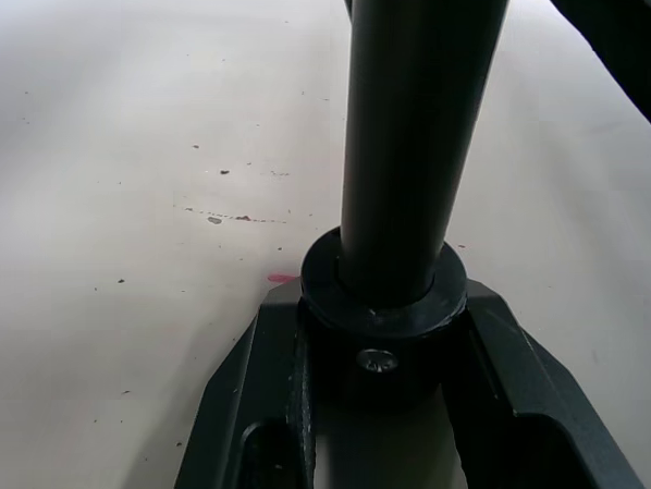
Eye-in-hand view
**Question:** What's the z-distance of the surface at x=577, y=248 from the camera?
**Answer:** 117mm.

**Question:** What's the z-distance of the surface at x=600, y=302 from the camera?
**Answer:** 105mm.

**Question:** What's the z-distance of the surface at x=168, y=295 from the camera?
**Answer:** 103mm.

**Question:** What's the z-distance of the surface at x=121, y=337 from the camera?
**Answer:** 95mm.

